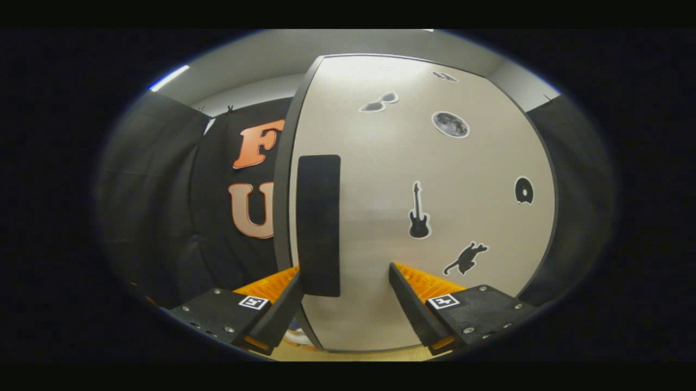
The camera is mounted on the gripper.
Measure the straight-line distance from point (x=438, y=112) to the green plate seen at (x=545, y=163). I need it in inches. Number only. can't see any green plate
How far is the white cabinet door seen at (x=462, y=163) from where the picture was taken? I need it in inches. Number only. 6.2
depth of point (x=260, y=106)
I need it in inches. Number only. 30.1
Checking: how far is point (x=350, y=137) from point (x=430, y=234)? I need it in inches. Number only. 5.3
